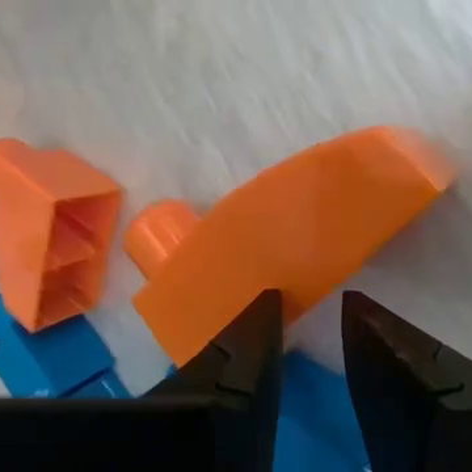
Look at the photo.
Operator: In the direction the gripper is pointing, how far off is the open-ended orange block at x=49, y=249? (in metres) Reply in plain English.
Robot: Counting only the direction the gripper points, the open-ended orange block at x=49, y=249 is ahead of the jaw tips by 0.059 m.
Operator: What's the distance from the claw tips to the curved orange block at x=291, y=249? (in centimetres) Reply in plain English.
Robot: Straight-line range from the fingertips to the curved orange block at x=291, y=249: 2.0 cm.
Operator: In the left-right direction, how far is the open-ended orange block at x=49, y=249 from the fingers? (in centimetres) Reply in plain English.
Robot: The lateral move that lines the hand up with the open-ended orange block at x=49, y=249 is 10.1 cm left.
